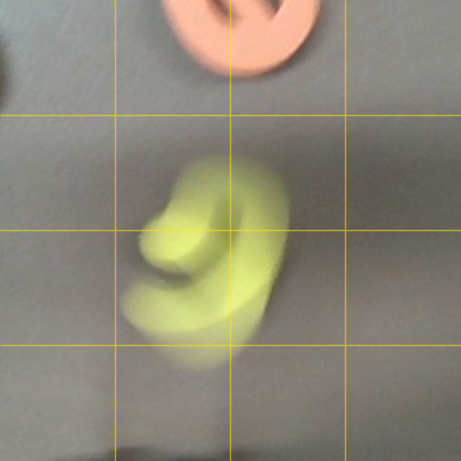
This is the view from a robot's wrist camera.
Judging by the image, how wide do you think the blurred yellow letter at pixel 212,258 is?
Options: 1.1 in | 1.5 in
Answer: 1.1 in
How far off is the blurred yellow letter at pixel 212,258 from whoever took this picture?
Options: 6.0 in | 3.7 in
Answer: 6.0 in
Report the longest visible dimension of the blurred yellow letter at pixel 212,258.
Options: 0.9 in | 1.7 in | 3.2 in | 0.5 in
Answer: 1.7 in
